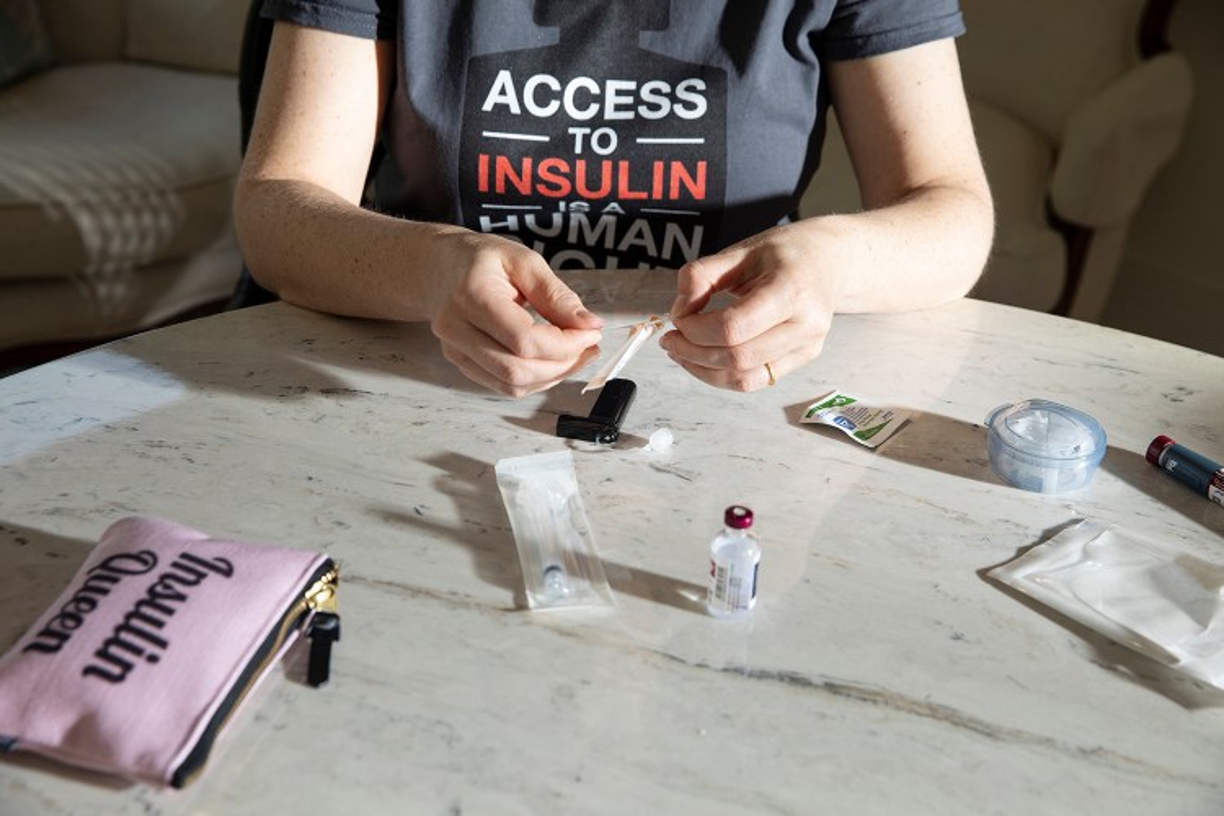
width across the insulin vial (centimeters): 2
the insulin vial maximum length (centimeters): 5
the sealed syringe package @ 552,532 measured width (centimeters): 3
